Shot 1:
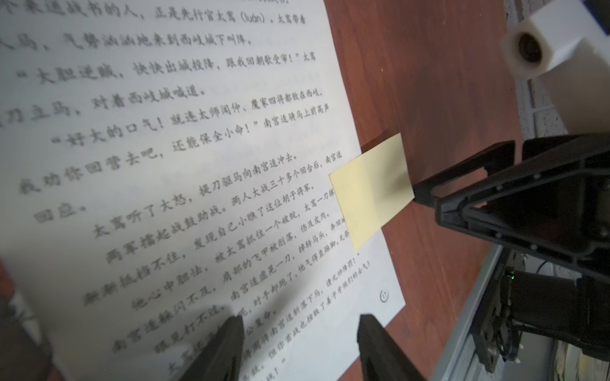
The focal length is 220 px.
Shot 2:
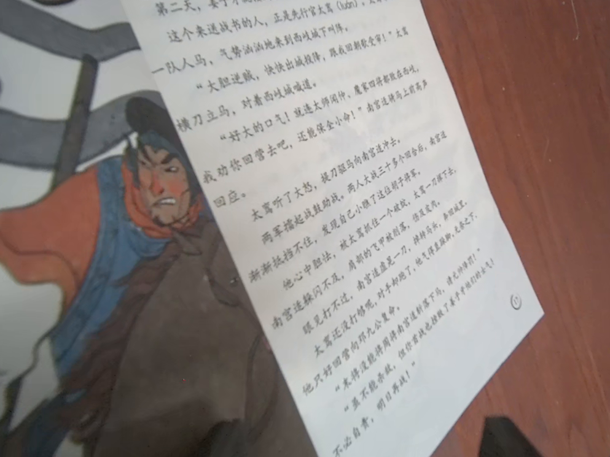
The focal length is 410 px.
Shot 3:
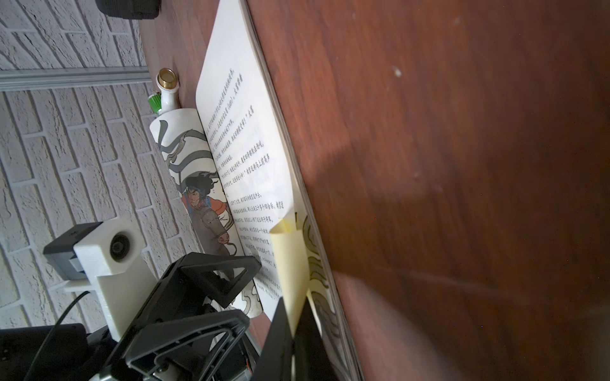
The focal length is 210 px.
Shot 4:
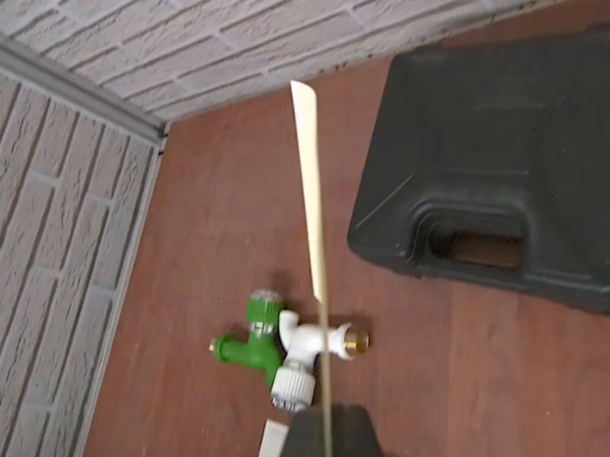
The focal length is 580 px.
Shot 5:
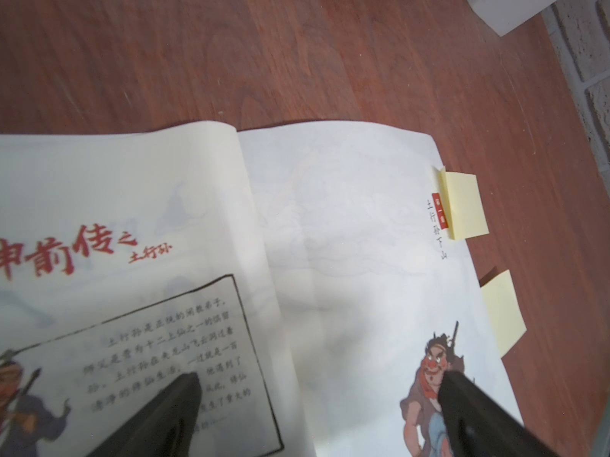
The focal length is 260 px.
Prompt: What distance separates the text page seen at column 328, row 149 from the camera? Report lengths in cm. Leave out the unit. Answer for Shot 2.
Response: 16.8

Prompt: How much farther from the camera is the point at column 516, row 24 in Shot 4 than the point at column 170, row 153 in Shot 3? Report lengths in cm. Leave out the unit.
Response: 31.4

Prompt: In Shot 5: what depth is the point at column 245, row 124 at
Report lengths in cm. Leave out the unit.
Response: 13.1

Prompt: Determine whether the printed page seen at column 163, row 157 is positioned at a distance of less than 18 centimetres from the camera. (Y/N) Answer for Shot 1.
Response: Y

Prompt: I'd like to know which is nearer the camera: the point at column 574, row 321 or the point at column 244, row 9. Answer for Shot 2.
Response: point at column 244, row 9

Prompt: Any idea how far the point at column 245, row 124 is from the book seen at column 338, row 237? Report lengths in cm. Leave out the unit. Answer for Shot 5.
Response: 7.2

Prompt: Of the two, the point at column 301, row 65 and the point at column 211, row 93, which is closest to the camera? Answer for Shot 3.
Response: point at column 301, row 65

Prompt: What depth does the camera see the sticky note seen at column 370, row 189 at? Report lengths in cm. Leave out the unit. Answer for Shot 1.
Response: 15.5

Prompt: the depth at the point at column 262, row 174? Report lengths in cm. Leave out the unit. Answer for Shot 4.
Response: 76.3

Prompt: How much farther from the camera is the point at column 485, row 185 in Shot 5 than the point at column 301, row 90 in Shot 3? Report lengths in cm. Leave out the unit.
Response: 13.9

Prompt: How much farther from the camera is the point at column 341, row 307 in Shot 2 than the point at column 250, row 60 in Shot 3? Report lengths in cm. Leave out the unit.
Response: 6.0

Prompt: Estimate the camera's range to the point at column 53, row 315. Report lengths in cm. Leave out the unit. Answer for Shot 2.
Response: 8.9

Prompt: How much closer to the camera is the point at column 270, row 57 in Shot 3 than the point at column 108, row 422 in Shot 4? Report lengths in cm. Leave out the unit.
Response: 75.0

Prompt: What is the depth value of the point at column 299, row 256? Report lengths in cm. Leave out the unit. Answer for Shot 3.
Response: 8.7

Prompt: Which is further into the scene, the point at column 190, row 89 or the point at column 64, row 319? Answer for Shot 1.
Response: point at column 190, row 89

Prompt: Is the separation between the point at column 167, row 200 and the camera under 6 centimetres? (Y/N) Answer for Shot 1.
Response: N

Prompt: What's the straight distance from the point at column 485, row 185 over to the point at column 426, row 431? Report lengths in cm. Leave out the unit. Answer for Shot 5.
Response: 19.5

